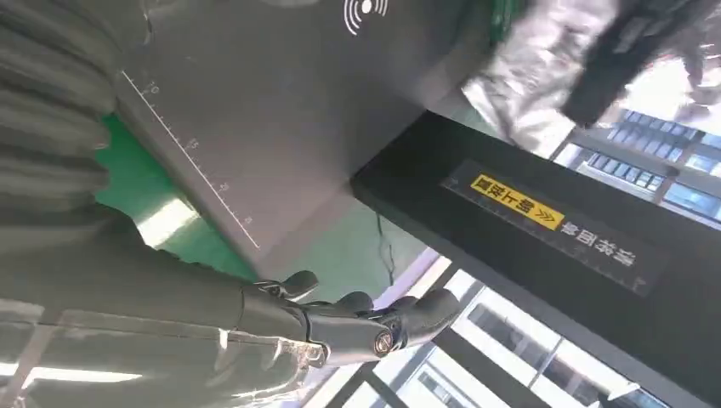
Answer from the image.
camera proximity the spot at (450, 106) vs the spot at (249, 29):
The spot at (249, 29).
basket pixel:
Not in the image.
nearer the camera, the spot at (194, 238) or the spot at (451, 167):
The spot at (194, 238).
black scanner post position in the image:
(544, 221)
